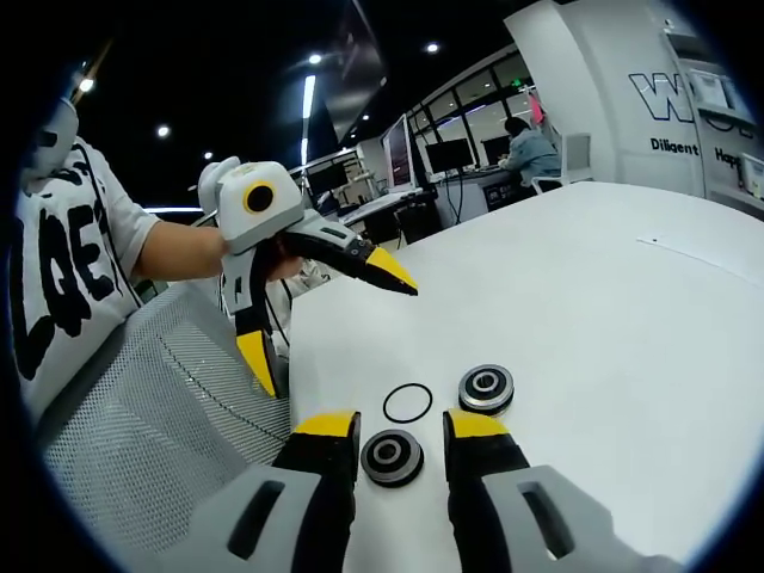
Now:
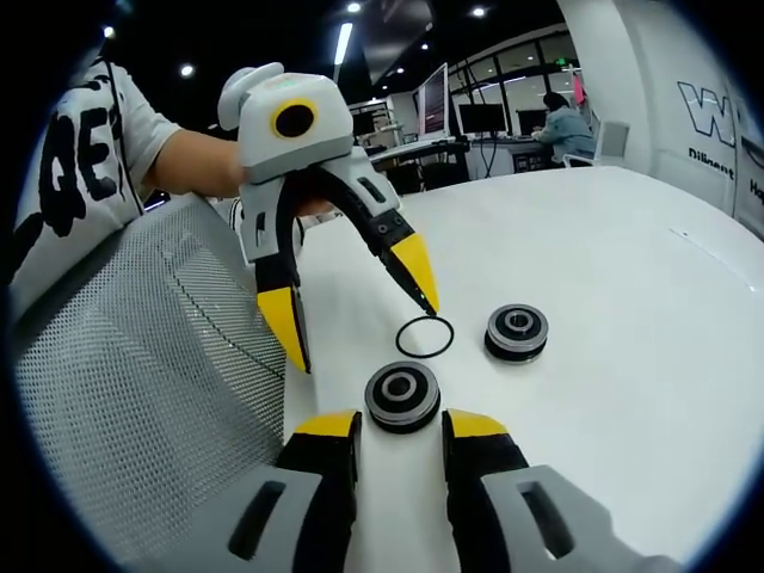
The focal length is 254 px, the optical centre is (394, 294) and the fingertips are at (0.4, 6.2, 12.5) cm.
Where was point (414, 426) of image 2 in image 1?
[402, 481]
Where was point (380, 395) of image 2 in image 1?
[372, 459]
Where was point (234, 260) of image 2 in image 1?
[226, 339]
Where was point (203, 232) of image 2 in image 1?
[197, 317]
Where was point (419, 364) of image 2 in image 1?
[403, 431]
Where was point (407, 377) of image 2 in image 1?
[393, 444]
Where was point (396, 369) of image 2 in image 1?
[384, 437]
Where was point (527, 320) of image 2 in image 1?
[492, 379]
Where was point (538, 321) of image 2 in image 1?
[504, 378]
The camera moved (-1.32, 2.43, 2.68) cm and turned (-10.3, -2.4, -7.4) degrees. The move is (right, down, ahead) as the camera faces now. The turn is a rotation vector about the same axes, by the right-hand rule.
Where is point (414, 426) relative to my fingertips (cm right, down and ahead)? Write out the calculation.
Same point in image 1: (402, 481)
Lens distortion: too large to triangulate
Depth by eye ≈ 12.4 cm
Right of the camera ≈ 1.1 cm
Down from the camera ≈ 7.2 cm
Offset = (right, down, depth) - fingertips = (1.1, 7.2, 12.4) - (0.4, 6.2, 12.5) = (0.7, 1.0, -0.1) cm
Between the fingers? maybe
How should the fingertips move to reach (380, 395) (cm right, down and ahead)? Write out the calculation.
Same point in image 1: (372, 459)
Lens distortion: too large to triangulate
Depth by eye ≈ 13.5 cm
Right of the camera ≈ -0.8 cm
Down from the camera ≈ 5.7 cm
Offset = (right, down, depth) - fingertips = (-0.8, 5.7, 13.5) - (0.4, 6.2, 12.5) = (-1.2, -0.5, 1.0) cm
Between the fingers? maybe
